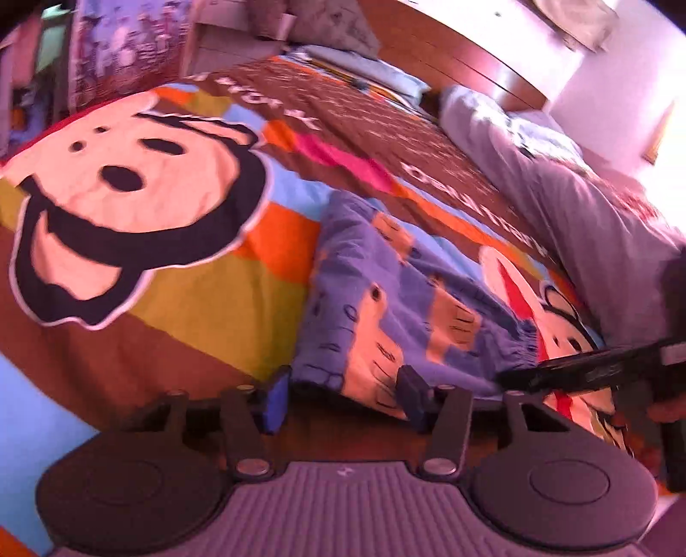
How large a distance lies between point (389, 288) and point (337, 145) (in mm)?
351

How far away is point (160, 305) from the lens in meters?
0.146

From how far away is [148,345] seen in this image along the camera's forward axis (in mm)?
126

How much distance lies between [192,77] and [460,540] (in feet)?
2.040

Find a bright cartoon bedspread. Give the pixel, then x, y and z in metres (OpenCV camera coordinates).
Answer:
[206,300], at (-0.078, 0.002, 0.165)

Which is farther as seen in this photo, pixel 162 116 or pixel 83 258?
pixel 162 116

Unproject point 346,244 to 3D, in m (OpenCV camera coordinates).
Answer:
(0.000, -0.035, 0.208)

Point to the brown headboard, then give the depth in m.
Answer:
[455,56], 1.343 m

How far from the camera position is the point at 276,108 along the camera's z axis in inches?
18.09

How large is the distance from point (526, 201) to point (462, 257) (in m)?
0.529

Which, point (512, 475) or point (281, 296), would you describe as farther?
point (281, 296)

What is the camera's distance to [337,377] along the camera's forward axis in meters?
0.138

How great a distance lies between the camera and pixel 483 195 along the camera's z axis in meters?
0.678

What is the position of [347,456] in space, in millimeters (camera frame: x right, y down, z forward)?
(1, 74, 135)

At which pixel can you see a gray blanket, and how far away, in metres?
[570, 214], 0.580 metres

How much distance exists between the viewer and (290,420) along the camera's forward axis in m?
0.137

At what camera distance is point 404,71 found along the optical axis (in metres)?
1.416

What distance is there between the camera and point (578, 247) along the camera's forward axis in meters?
0.548

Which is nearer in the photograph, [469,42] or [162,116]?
[162,116]

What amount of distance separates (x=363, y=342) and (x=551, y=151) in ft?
4.724
